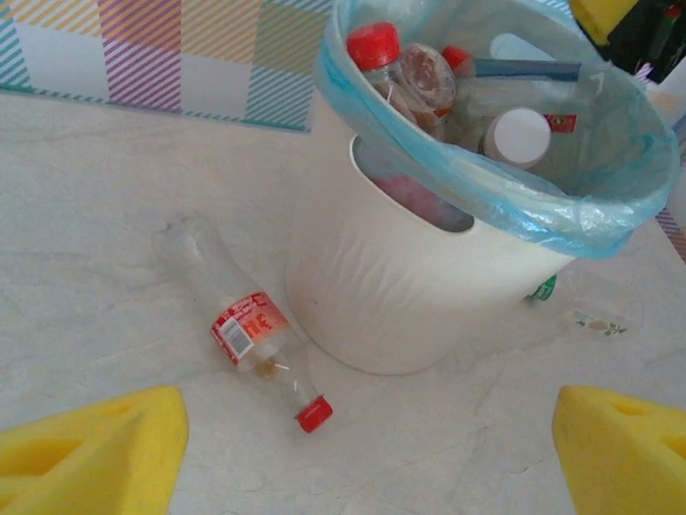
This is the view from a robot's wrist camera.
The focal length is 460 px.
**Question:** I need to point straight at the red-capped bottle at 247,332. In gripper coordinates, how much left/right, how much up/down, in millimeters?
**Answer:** Left 104 mm; down 178 mm.

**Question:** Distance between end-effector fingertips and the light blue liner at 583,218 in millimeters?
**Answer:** 204 mm.

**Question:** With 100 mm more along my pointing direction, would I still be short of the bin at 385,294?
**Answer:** Yes.

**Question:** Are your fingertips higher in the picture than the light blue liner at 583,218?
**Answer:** No.

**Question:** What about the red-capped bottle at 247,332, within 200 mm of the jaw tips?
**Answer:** No.

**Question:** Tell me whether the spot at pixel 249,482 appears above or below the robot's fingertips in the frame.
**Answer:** Below.

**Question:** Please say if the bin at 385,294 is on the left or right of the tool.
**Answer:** Right.

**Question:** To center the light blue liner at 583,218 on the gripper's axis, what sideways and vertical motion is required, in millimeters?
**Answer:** Right 120 mm; down 29 mm.

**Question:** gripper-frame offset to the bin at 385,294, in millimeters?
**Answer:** Right 14 mm; down 121 mm; forward 229 mm.

